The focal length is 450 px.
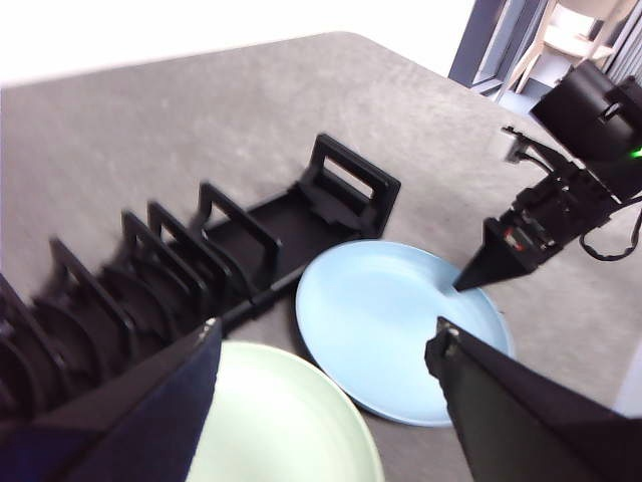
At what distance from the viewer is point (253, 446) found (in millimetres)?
334

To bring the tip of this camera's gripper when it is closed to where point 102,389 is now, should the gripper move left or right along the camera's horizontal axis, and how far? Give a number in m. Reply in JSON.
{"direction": "left", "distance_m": 0.046}

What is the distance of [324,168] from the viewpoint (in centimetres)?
54.2

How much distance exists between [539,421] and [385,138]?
0.66 meters

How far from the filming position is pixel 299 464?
32.8cm

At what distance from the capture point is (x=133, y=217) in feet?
1.25

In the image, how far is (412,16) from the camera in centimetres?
123.2

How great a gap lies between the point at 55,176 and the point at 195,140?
0.17 metres

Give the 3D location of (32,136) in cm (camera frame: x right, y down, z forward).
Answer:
(-35.5, -12.7, 54.8)

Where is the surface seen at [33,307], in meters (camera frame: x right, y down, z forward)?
(-0.232, 0.052, 0.360)

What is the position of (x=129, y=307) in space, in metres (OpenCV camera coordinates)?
(-0.162, 0.054, 0.373)

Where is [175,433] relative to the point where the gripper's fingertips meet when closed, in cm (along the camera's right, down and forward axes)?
(-3.4, 1.2, -2.4)

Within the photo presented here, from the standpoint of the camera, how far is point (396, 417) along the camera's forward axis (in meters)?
0.36

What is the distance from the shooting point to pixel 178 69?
0.74 metres

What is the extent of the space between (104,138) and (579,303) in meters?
0.60

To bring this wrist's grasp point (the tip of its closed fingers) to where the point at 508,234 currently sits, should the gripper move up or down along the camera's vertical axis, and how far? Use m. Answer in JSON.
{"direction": "up", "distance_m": 0.036}

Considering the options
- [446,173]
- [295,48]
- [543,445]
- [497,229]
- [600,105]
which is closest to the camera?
[543,445]

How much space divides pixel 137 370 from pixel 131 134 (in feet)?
1.83

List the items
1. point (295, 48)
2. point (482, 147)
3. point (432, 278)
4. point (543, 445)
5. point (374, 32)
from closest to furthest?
point (543, 445), point (432, 278), point (482, 147), point (295, 48), point (374, 32)

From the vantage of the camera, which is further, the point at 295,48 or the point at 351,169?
the point at 295,48

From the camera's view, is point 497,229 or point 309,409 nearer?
point 309,409

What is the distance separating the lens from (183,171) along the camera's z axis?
555 millimetres

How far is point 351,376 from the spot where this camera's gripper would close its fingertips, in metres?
0.28

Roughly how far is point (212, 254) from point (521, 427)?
0.31 meters

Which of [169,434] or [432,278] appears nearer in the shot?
[169,434]

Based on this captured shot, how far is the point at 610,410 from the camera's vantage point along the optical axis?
0.267 feet

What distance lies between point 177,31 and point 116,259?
503mm
